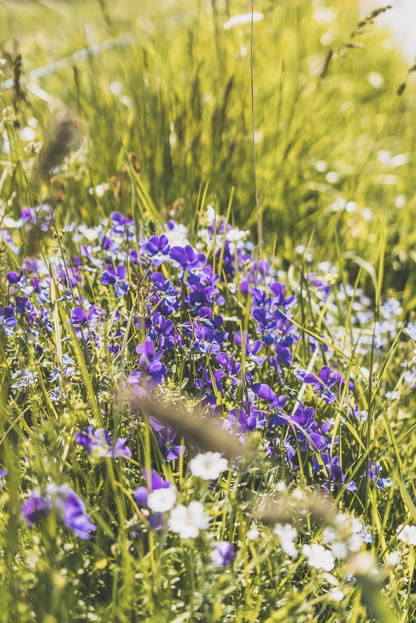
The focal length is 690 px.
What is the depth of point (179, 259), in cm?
45.7
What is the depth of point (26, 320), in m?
0.492
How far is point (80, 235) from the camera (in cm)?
61.6
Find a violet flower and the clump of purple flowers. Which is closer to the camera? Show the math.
Violet flower: pixel (187, 263), depth ≈ 46.2 cm
Clump of purple flowers: pixel (61, 507), depth ≈ 33.4 cm
Comparison: 33.4 < 46.2
Closer: clump of purple flowers
